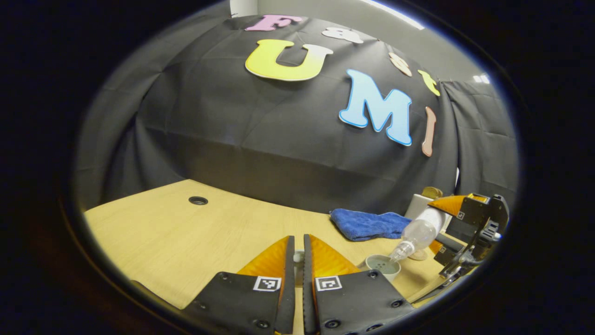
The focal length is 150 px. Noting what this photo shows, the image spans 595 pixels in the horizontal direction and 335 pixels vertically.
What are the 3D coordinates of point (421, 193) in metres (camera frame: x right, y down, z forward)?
(0.601, 0.119, 0.526)

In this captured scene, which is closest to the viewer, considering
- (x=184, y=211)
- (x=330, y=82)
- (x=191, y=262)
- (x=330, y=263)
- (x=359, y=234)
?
(x=330, y=263)

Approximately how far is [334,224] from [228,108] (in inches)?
22.68

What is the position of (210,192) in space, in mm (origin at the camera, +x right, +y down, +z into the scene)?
(-296, 78, 442)

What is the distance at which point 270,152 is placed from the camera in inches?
19.00

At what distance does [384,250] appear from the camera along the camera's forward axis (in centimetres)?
29.6

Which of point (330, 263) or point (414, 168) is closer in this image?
point (330, 263)

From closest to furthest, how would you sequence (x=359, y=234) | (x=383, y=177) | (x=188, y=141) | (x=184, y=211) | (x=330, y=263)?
1. (x=330, y=263)
2. (x=184, y=211)
3. (x=359, y=234)
4. (x=188, y=141)
5. (x=383, y=177)

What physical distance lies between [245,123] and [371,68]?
677 millimetres

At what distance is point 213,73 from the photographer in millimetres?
397

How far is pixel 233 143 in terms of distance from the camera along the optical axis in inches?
18.12

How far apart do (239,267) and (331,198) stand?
42.8 centimetres

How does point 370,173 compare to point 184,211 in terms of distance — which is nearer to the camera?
point 184,211

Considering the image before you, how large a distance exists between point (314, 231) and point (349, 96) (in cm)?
56.7

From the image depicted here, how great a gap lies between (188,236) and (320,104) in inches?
22.83

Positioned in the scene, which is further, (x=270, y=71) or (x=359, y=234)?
(x=270, y=71)

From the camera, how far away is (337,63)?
47.6 centimetres

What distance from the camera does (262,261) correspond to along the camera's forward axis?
3.38 inches

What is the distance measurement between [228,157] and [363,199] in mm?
542

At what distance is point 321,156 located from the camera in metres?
0.507

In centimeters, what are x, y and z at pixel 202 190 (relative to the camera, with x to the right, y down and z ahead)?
(-32.2, 7.3, 42.9)

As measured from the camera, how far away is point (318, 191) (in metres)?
0.525

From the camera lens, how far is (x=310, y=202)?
1.736 ft
